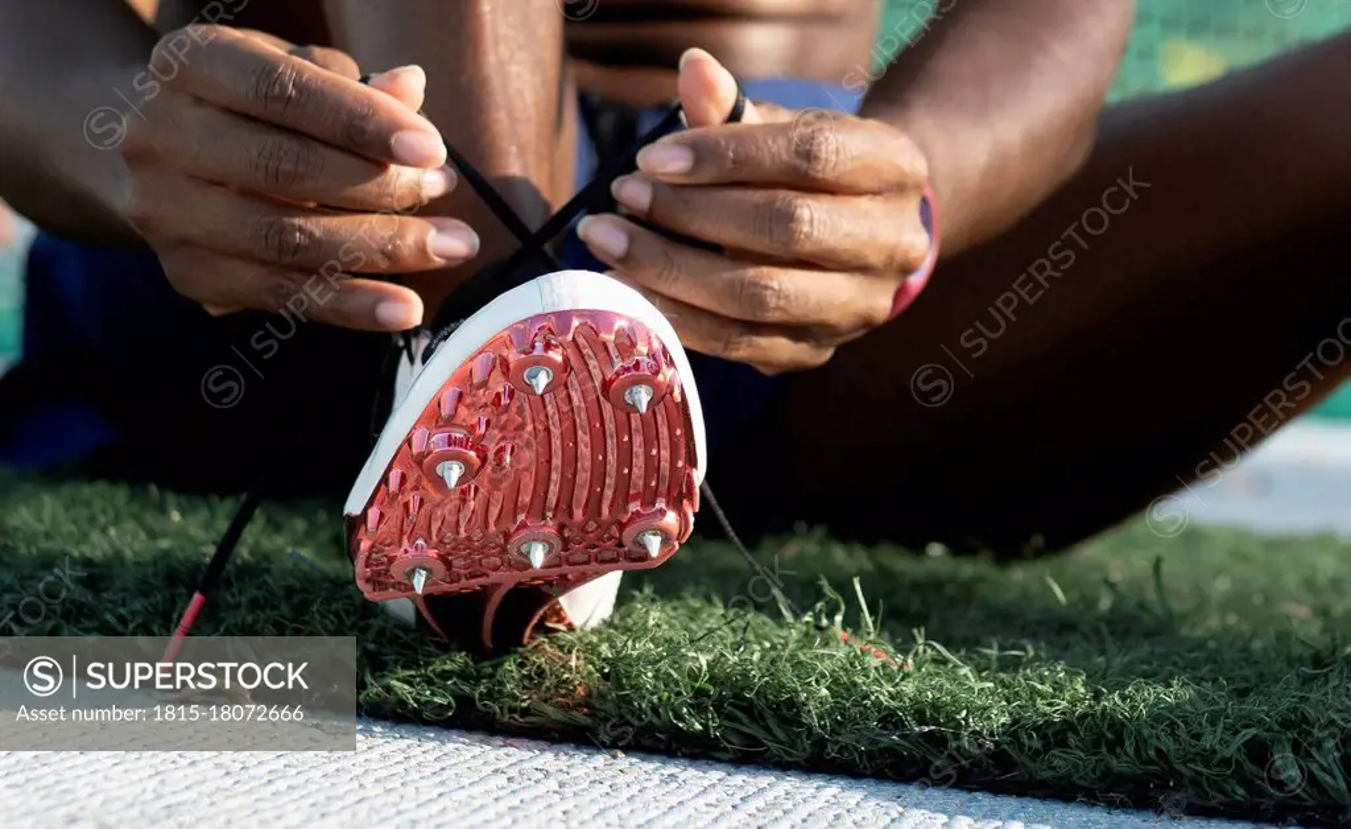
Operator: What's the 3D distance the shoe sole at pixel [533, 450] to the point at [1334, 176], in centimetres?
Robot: Around 36.8 cm.
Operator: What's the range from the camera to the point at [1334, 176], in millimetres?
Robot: About 760 mm.
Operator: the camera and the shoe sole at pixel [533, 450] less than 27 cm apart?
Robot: no
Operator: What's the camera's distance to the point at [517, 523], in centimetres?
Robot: The depth is 55.2 cm.
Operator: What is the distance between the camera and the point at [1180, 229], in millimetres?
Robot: Somewhere near 777 mm.
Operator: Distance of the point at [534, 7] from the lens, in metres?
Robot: It's 0.630 m away.
